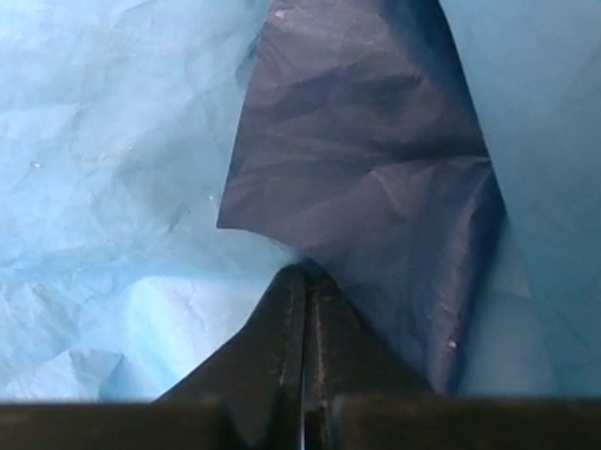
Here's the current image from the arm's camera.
true distance the point at [505, 351] to the point at [207, 7] ... 86 mm
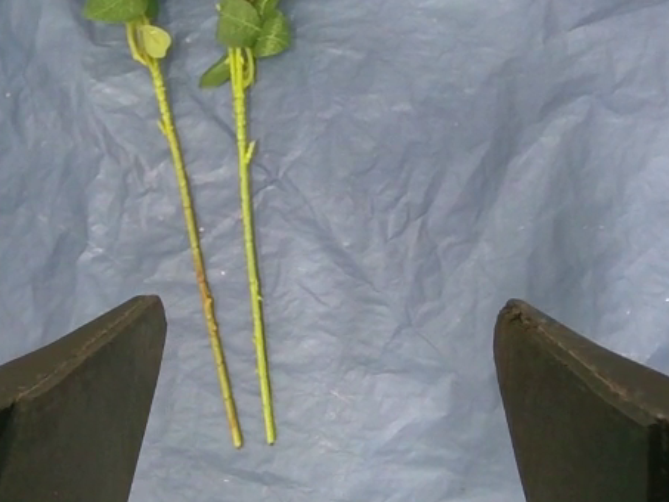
true distance the point at [368, 101] to the point at [612, 92] ... 148 mm
